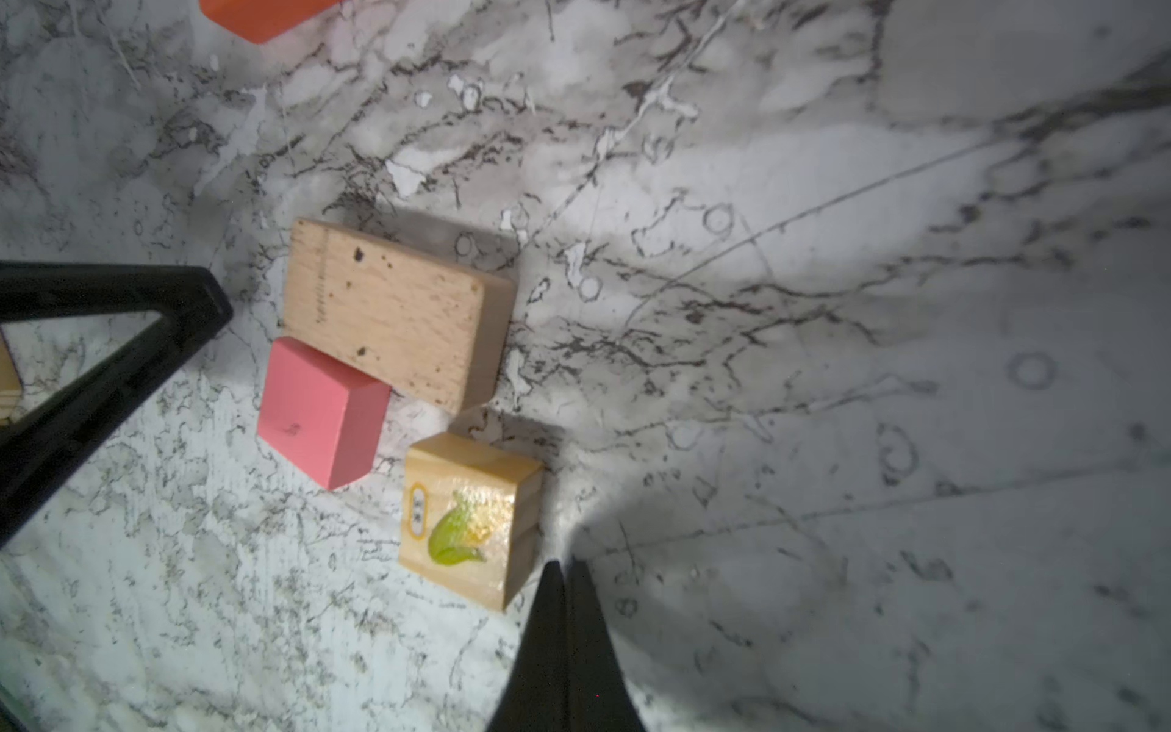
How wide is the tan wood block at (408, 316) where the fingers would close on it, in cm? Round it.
3 cm.
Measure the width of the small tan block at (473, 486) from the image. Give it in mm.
32 mm.
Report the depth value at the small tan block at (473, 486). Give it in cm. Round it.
9 cm.
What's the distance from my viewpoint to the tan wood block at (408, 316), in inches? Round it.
4 in.
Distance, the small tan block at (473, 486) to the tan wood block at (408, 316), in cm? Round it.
4 cm.
